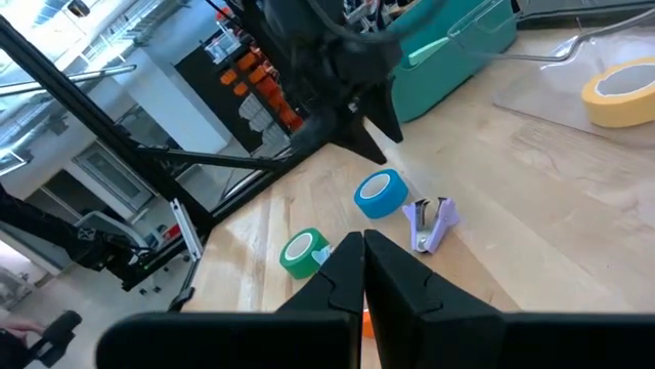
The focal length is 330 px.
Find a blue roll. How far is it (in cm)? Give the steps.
Position in the image: (381, 195)
Edges: (360, 208), (401, 180)
Apparent size = sqrt((401 - 360)**2 + (208 - 180)**2) = 50 px
Actual size ~ 5.8 cm
Distance = focal length * actual size / apparent size = 330 * 5.8 / 50 = 38.3 cm
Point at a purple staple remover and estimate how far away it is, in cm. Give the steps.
Position in the image: (428, 232)
Edges: (411, 230), (458, 218)
Apparent size = sqrt((458 - 411)**2 + (230 - 218)**2) = 49 px
Actual size ~ 4.4 cm
Distance = focal length * actual size / apparent size = 330 * 4.4 / 49 = 29.6 cm
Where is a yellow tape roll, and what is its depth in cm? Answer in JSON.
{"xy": [619, 91], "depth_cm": 27.4}
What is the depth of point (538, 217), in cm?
26.3
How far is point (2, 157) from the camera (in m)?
3.998
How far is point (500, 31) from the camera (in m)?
0.498
